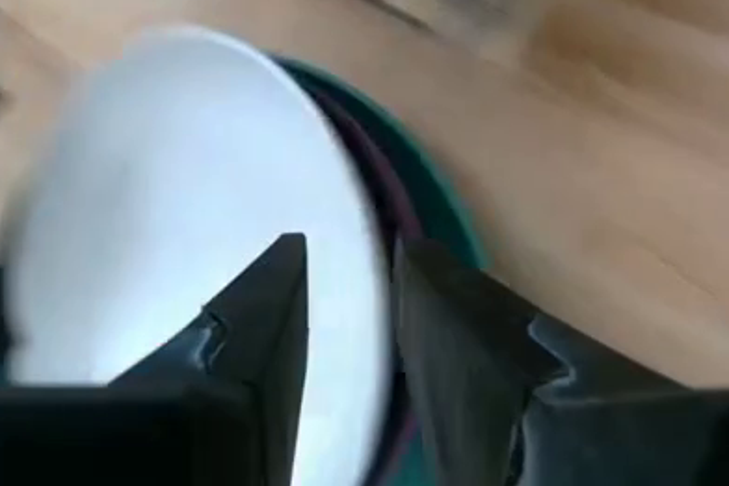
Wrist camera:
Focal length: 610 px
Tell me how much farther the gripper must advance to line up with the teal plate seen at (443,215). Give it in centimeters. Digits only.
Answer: 9.2
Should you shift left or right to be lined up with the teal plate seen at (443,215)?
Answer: right
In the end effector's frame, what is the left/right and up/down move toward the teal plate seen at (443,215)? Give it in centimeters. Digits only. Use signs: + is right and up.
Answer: (3.8, -3.4)
